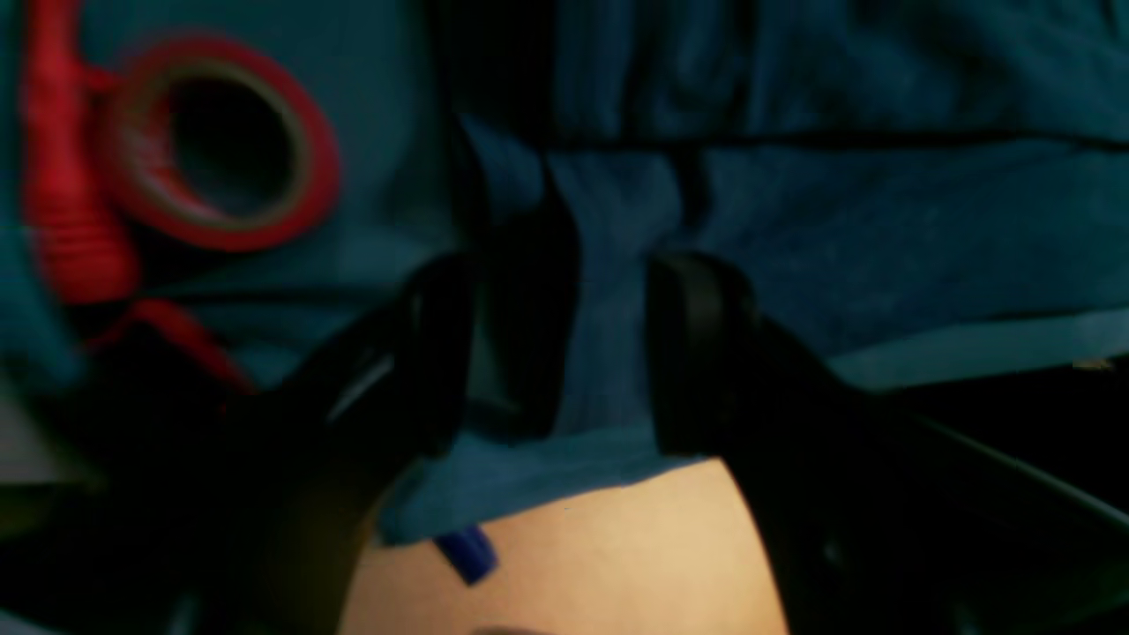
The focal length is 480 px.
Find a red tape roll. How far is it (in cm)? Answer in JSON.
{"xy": [143, 177], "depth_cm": 11.2}
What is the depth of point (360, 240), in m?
0.141
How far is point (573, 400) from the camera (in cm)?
14.7
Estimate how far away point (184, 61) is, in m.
0.108
